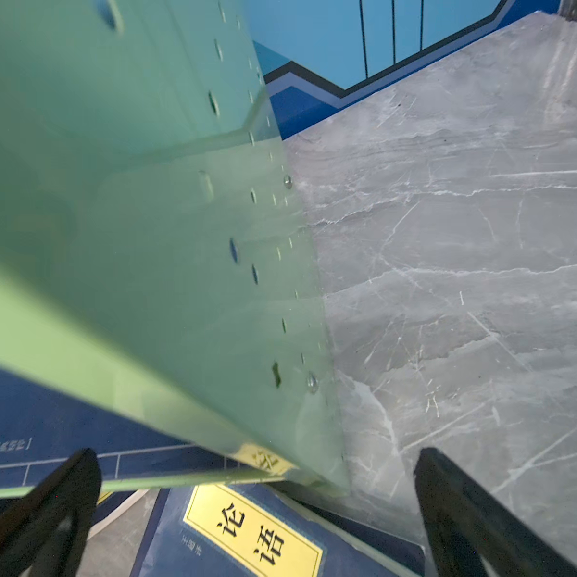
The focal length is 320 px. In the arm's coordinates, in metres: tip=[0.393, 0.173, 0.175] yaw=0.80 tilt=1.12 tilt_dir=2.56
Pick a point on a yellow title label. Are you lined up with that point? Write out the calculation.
Yellow title label: pixel (252, 535)
Going straight down, the gripper lands at: (342, 498)
Error right in the picture ≈ -0.058 m
Error up in the picture ≈ -0.018 m
Picture right, in the arm's axes = (cos(yaw), sin(yaw)) = (cos(0.80), sin(0.80)) = (0.697, 0.717)
Picture up, in the arm's axes = (-sin(yaw), cos(yaw)) = (-0.717, 0.697)
Move = error right × picture right + error up × picture up = -0.058 × (0.697, 0.717) + (-0.018) × (-0.717, 0.697) = (-0.028, -0.054) m
Goal = tip + move = (0.393, 0.173) + (-0.028, -0.054) = (0.365, 0.119) m
Distance to move = √((-0.028)² + (-0.054)²) = 0.061 m
Lined up (within 0.02 m)? 0.061 ≥ 0.02, so no
